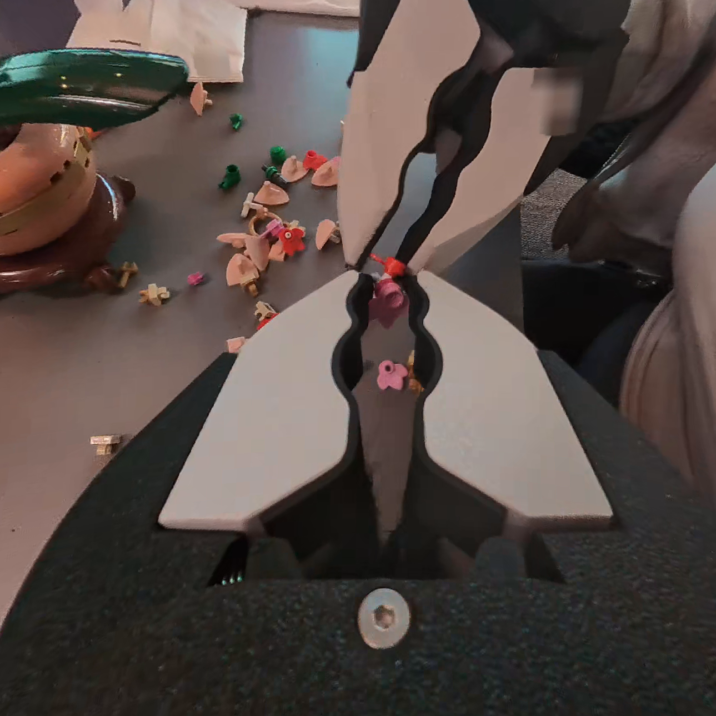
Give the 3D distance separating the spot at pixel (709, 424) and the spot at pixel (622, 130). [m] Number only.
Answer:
0.229
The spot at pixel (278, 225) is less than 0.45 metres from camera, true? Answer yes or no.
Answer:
Yes
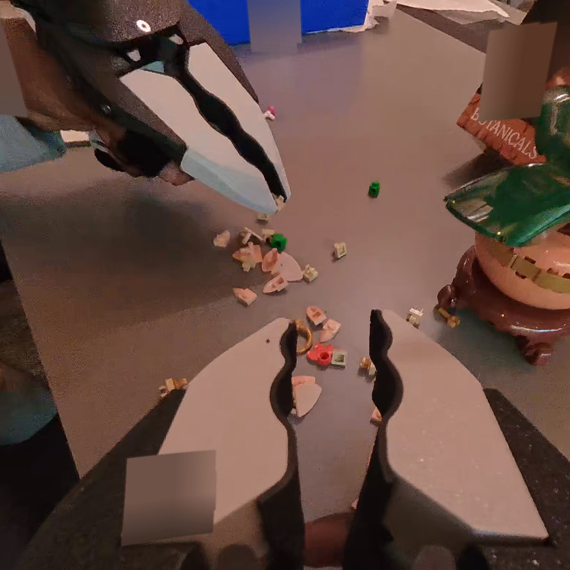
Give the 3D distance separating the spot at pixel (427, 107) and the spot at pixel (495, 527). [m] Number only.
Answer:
0.443
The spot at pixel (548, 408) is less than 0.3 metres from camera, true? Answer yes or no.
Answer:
Yes
